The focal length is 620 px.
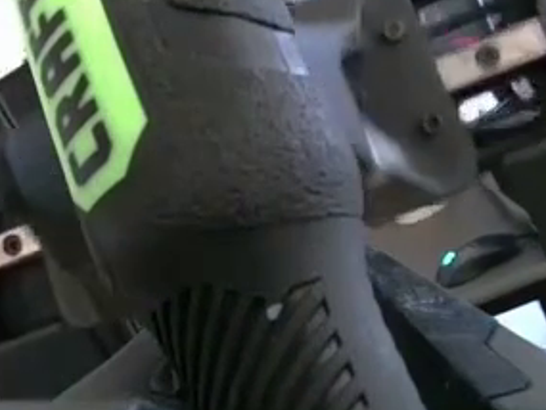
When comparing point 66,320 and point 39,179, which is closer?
point 39,179

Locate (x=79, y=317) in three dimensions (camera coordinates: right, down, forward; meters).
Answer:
(-0.056, 0.032, 0.179)

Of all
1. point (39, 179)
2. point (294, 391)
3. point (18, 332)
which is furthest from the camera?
point (18, 332)

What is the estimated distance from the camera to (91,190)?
0.070 m

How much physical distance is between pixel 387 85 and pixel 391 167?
27 mm

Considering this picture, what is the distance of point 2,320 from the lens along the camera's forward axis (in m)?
0.183

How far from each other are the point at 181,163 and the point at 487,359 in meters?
0.039

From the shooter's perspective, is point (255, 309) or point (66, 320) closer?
point (255, 309)

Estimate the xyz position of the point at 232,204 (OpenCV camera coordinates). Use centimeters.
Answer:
(-0.4, 0.0, 6.5)

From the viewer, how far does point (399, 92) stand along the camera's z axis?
0.148 m

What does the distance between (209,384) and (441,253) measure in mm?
969

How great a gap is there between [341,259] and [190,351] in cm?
1.9

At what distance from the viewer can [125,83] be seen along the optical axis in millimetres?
69

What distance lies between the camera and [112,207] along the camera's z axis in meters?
0.068

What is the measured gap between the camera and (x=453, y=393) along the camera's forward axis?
0.217 feet

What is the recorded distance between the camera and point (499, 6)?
0.166 m

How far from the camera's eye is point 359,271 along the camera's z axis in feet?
0.227

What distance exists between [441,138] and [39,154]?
92 millimetres

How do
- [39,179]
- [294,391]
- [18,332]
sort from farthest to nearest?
[18,332]
[39,179]
[294,391]

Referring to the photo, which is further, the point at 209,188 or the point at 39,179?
the point at 39,179

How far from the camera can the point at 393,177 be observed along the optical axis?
131mm

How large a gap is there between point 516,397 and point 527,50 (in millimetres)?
124

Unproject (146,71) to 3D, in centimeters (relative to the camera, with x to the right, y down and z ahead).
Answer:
(-1.4, -1.5, 6.8)
